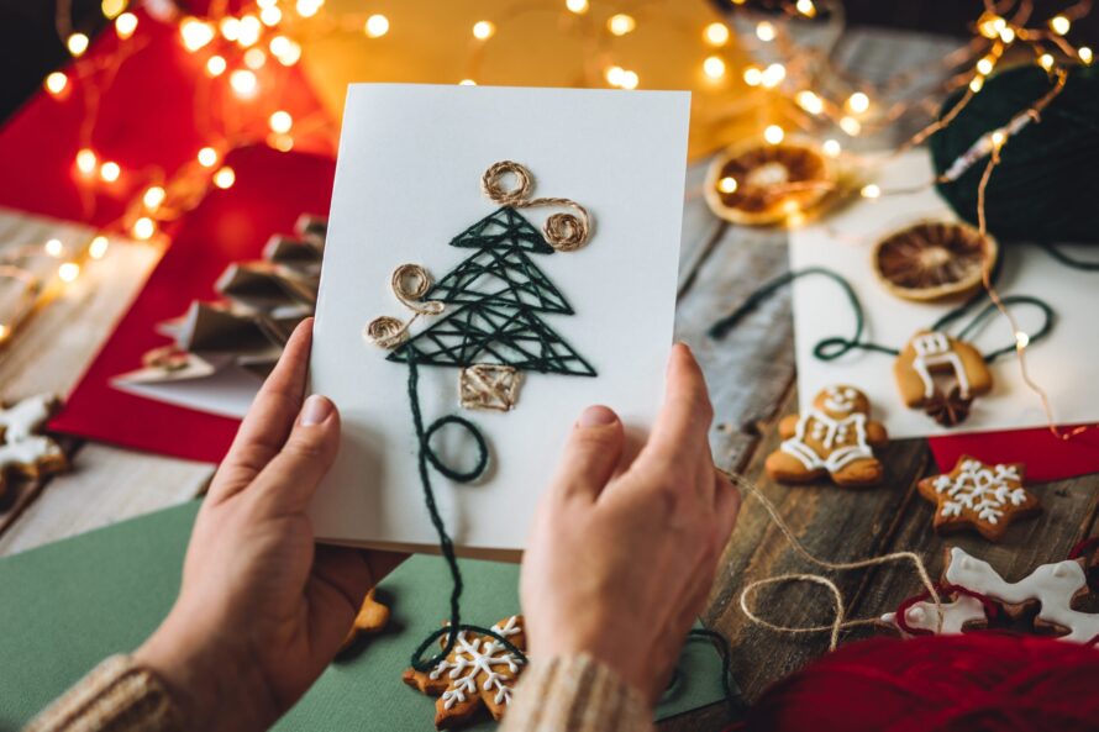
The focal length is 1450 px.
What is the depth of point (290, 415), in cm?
57.5
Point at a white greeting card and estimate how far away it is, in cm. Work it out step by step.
Location: (421, 222)
Edges: (384, 544), (573, 89)
Apparent span = √((573 − 384)² + (544 − 89)²) = 493 px
True span ≈ 20.0 cm
Depth = focal length × true span ÷ apparent span = 1450 × 20.0 ÷ 493 = 58.8 cm
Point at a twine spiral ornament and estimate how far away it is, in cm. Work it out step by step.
Location: (521, 199)
Edges: (488, 169), (587, 240)
Apparent span = √((587 − 488)² + (240 − 169)²) = 122 px
True span ≈ 4.9 cm
Depth = focal length × true span ÷ apparent span = 1450 × 4.9 ÷ 122 = 58.2 cm
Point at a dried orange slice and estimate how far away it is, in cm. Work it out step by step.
Location: (767, 182)
Edges: (706, 191), (832, 173)
Apparent span = √((832 − 706)² + (191 − 173)²) = 127 px
True span ≈ 7.0 cm
Depth = focal length × true span ÷ apparent span = 1450 × 7.0 ÷ 127 = 79.9 cm
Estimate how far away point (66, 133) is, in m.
0.911
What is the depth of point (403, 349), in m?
0.583
